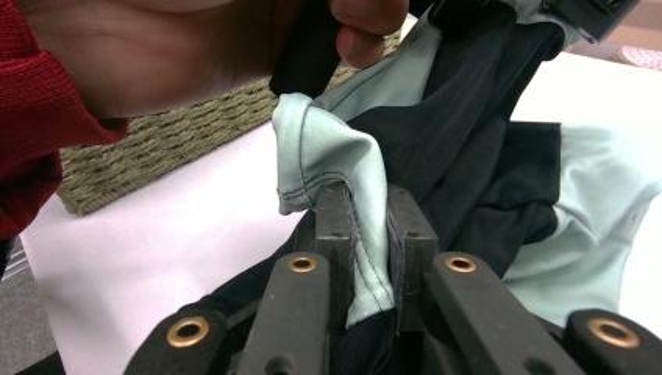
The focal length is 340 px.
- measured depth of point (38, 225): 238 millimeters
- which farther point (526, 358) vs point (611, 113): Point (611, 113)
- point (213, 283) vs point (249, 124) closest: Point (213, 283)
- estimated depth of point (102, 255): 217 millimeters
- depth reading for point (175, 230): 229 millimeters
